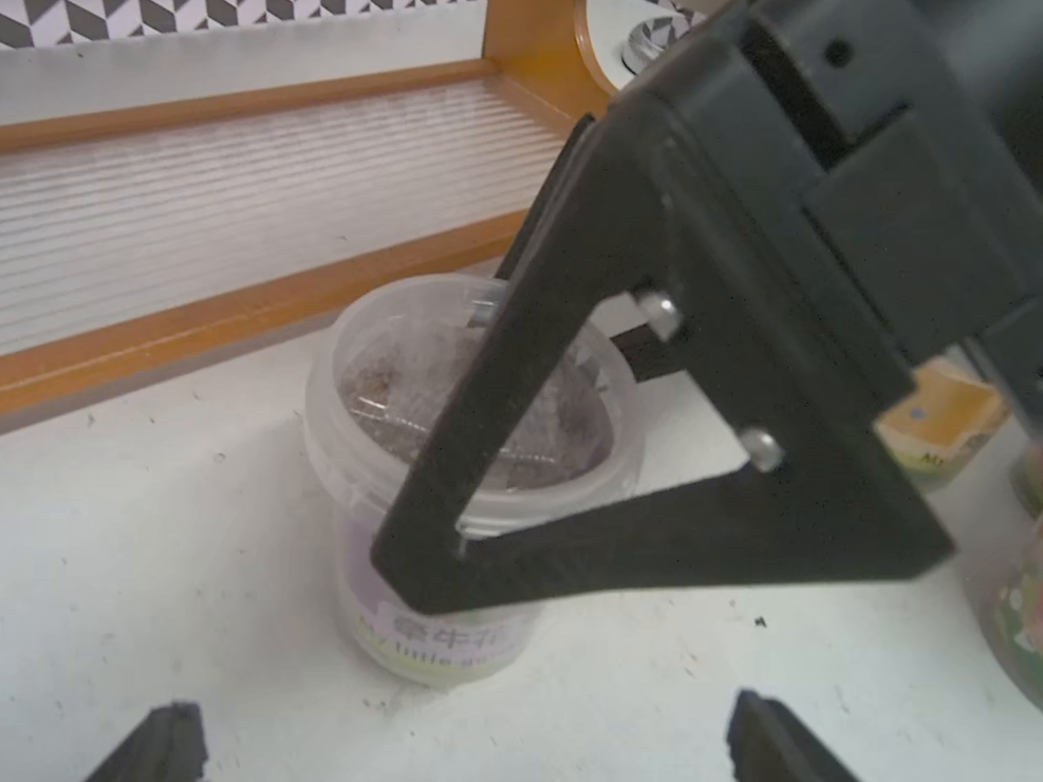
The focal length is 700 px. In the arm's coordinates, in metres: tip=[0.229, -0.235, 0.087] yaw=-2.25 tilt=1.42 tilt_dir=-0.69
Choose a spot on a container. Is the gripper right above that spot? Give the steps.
Container: at (403, 341)
Spot straight below the gripper: below the picture
Error right in the picture ≈ -0.007 m
Error up in the picture ≈ 0.085 m
Picture right, in the arm's axes = (cos(yaw), sin(yaw)) = (cos(-2.25), sin(-2.25)) = (-0.628, -0.778)
Picture up, in the arm's axes = (-sin(yaw), cos(yaw)) = (0.778, -0.628)
Move = error right × picture right + error up × picture up = -0.007 × (-0.628, -0.778) + 0.085 × (0.778, -0.628) = (0.071, -0.048) m
Target = tip + move = (0.229, -0.235) + (0.071, -0.048) = (0.300, -0.283) m
Distance to move = √(0.071² + (-0.048)²) = 0.086 m
Lined up (within 0.02 m)? 0.086 ≥ 0.02, so no
